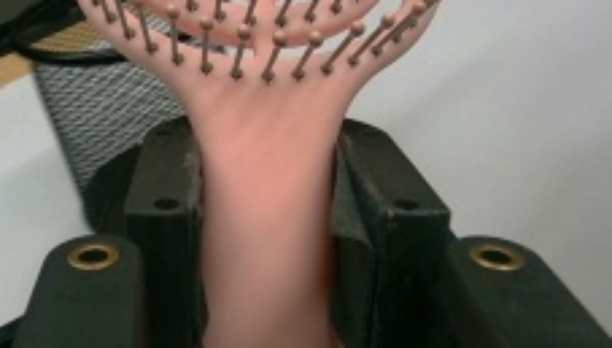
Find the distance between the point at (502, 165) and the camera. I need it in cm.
Estimated at 29.4 cm.
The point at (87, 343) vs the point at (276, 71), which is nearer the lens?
The closer one is the point at (87, 343).
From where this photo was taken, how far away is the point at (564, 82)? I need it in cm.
Approximately 35.1 cm.
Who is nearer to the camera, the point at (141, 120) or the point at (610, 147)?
The point at (141, 120), it seems.
